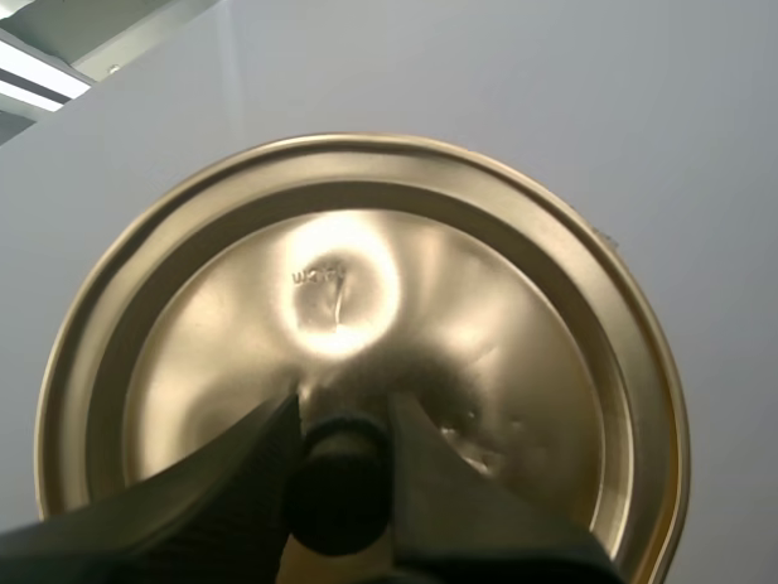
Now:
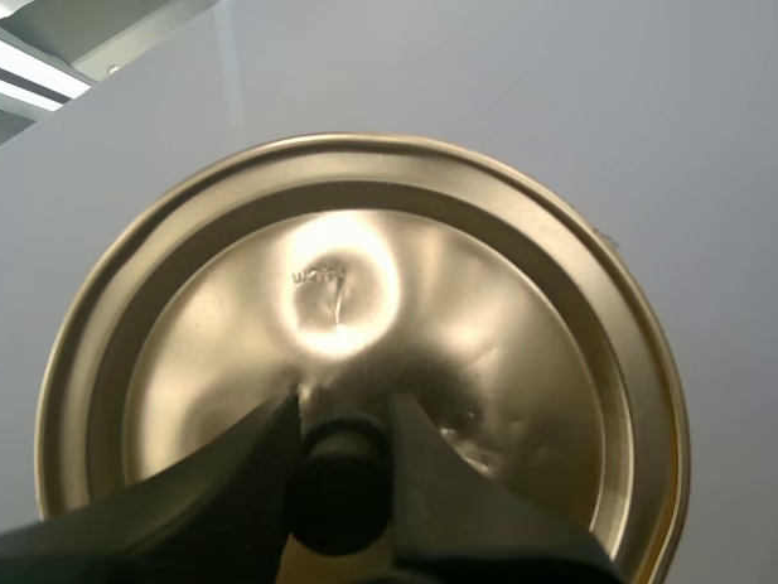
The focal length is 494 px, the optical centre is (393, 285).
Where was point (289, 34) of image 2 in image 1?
[289, 35]
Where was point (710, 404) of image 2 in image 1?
[711, 405]
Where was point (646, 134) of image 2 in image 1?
[647, 134]
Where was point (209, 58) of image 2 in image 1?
[209, 59]
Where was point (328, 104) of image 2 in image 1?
[328, 104]
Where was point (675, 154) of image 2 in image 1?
[676, 155]
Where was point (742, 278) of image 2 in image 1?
[743, 279]
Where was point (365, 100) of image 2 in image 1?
[364, 100]
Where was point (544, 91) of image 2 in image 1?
[544, 91]
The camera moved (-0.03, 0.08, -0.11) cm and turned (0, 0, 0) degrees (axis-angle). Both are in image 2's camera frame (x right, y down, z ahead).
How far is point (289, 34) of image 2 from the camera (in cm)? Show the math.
Same point in image 1: (289, 35)
Lens distortion: small
With the camera's turn undone = (289, 35) rotated by (0, 0, 0) degrees = (289, 35)
Shift in y = 35 - 34 = 1 px, too small to triangulate
Depth: about 37.4 cm
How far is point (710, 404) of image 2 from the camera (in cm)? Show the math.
Same point in image 1: (711, 405)
Lens distortion: small
With the camera's turn undone = (711, 405) rotated by (0, 0, 0) degrees = (711, 405)
Shift in x = 711 - 710 = 1 px, too small to triangulate
Depth: about 36.5 cm
